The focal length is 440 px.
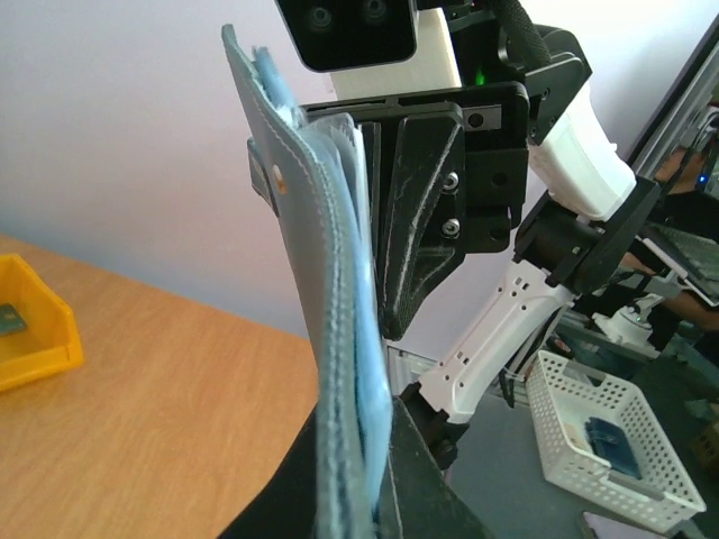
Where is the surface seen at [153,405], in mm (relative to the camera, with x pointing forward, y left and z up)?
(545, 253, -174)

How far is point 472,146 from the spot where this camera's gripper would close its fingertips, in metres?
0.130

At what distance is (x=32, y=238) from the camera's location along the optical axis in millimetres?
770

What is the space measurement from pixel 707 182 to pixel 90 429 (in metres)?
0.783

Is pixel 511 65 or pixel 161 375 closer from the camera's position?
pixel 511 65

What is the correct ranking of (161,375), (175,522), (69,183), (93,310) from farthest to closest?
(69,183), (93,310), (161,375), (175,522)

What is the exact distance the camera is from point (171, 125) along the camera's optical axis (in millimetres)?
691

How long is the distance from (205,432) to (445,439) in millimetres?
291

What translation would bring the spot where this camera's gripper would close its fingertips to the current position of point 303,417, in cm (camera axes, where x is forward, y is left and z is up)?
(52.9, 7.5, -18.1)

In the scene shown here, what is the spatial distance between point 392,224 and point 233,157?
0.634 metres

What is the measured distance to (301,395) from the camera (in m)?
0.659

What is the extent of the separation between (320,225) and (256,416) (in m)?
0.550

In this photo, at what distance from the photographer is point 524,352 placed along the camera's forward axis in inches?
33.31

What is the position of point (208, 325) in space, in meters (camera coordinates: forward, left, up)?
(0.719, 0.242, -0.096)

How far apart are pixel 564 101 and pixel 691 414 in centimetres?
342.8

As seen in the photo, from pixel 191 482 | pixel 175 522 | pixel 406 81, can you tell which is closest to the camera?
pixel 406 81

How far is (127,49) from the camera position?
2.122 ft

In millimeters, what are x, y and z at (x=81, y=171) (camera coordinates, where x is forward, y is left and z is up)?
(722, 454, 157)

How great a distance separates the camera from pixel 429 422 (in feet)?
1.634

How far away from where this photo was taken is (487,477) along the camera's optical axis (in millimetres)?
648

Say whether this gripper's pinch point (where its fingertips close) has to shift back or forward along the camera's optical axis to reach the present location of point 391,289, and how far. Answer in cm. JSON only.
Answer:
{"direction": "forward", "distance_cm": 3.0}

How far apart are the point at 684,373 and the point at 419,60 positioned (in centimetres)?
424.2

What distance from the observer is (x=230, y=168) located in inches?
28.31

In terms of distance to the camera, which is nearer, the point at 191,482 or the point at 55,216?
the point at 191,482

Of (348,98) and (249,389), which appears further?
(249,389)

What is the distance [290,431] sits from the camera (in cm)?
59.3

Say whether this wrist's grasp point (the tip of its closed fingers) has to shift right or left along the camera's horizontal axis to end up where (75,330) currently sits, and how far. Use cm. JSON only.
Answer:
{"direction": "left", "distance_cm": 33.7}
